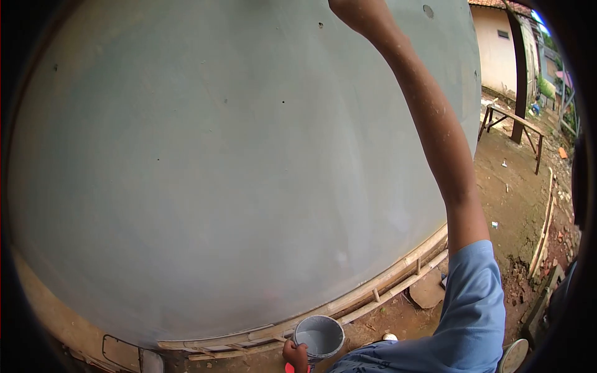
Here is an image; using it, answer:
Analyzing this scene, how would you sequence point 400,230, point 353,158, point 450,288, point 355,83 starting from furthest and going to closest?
point 400,230
point 353,158
point 355,83
point 450,288

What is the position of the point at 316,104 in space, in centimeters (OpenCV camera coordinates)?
(4.3, -17.6, 41.0)

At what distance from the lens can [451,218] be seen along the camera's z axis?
0.206m

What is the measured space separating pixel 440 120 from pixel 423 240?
50.57 inches

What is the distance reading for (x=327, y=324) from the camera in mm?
591

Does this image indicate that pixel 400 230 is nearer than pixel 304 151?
No

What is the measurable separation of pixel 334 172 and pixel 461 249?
1.295 ft

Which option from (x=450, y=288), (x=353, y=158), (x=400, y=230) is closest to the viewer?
(x=450, y=288)

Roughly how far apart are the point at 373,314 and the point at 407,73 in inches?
67.18

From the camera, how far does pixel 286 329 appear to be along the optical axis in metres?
0.967

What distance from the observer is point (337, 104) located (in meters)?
0.427

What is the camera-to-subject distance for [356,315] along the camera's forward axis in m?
1.199

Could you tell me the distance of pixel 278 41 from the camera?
1.028 ft

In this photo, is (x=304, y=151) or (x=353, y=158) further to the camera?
(x=353, y=158)

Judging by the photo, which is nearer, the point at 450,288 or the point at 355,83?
the point at 450,288

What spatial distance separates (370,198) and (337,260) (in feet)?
1.105

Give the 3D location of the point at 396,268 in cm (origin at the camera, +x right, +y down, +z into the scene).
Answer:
(65.8, 57.5, 104.6)

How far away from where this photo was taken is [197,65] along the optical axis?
286 mm

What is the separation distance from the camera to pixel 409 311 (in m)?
1.102

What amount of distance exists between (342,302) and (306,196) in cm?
89.8

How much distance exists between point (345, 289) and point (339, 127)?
1.026 metres

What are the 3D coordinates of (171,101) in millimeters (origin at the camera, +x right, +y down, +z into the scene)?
(-257, -165, 306)

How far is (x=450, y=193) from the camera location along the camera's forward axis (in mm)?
215
